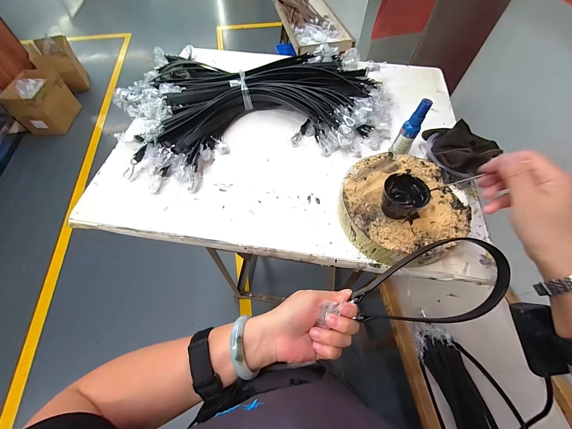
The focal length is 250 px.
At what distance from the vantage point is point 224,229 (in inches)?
17.12

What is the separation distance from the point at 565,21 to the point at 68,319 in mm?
2188

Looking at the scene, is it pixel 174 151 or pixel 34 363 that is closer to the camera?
pixel 174 151

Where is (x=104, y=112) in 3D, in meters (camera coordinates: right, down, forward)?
(-1.446, -0.816, 1.959)

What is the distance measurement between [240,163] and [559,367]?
52.0 cm

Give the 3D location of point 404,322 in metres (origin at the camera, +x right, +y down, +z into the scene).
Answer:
(0.349, 0.316, 0.725)

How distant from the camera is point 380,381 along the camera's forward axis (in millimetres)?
1123

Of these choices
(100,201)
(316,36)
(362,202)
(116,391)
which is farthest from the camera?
(316,36)

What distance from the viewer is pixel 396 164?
1.435 ft

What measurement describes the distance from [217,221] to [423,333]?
2.307 feet

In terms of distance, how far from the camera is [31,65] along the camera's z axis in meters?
1.791

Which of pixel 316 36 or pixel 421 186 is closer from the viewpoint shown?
pixel 421 186

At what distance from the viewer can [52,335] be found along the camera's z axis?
1.238 m

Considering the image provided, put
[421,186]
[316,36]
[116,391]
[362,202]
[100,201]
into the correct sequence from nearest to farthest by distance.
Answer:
[116,391], [421,186], [362,202], [100,201], [316,36]

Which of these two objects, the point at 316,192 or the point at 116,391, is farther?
the point at 316,192

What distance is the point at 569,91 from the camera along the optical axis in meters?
0.597

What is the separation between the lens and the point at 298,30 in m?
1.697

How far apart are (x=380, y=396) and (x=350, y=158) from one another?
3.754ft

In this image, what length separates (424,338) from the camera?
73.0cm

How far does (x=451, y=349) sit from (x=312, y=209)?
0.639 m

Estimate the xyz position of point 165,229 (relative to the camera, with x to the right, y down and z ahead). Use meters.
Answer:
(-0.214, 0.026, 0.439)

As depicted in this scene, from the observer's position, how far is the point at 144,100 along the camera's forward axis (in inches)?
22.06

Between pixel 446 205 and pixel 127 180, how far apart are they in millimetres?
569
